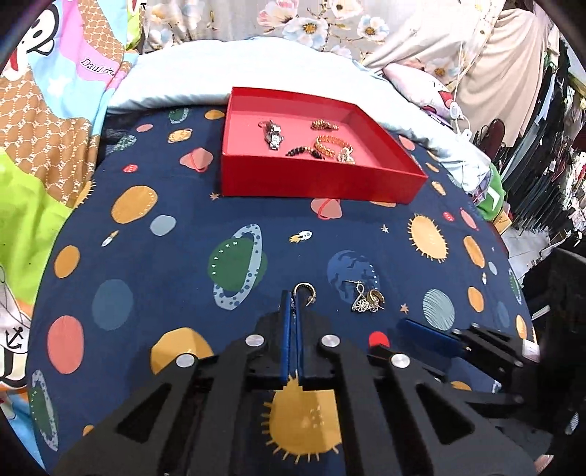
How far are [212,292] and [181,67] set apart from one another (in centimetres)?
58.0

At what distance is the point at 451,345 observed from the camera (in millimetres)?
120

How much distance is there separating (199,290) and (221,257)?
0.033 metres

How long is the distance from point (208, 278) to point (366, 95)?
651mm

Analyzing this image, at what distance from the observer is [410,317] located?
0.176m

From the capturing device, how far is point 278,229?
202 millimetres

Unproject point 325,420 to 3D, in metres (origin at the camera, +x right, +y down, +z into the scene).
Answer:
(0.022, 0.122, 0.113)

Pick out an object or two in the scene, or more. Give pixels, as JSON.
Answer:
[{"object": "dark beaded strand", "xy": [303, 149]}, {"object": "gold beaded bracelet", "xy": [328, 143]}]

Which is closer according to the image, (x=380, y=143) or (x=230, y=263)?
(x=230, y=263)

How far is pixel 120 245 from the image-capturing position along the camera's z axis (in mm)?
154

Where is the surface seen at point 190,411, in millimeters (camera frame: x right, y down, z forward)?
(-31, 52, 48)

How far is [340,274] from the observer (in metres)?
0.189

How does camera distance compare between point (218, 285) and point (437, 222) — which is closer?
point (218, 285)

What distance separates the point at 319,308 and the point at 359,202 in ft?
0.460

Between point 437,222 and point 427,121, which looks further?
point 427,121

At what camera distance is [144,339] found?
0.118 meters

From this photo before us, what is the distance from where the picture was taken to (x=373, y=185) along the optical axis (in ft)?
0.773

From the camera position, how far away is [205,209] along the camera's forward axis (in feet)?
0.651
